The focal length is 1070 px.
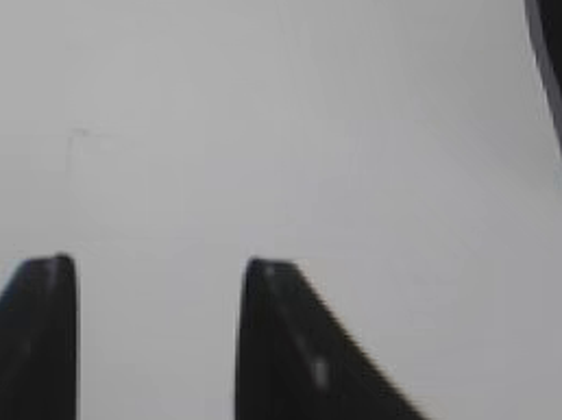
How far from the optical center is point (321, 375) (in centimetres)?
9.5

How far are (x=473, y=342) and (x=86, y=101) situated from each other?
0.555 feet

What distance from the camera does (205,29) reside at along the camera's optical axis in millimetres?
453

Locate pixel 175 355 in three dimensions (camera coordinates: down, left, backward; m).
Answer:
(0.048, 0.035, -0.364)

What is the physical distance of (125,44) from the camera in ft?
1.447

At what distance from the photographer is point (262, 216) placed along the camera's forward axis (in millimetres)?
402

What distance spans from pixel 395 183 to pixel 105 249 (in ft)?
0.375

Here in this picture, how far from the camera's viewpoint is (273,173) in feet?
1.357

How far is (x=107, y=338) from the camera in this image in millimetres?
364

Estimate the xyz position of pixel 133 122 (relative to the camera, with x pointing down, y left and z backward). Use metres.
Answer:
(-0.034, 0.057, -0.417)

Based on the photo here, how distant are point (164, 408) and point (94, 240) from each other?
67 millimetres

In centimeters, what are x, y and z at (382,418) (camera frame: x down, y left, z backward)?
(1.6, -0.8, -9.0)

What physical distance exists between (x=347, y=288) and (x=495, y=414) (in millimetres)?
61

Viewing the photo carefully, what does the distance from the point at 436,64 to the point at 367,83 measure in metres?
0.033

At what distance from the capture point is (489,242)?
0.409 meters

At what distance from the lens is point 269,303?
109mm

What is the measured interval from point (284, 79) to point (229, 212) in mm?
72

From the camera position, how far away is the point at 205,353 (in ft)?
1.203
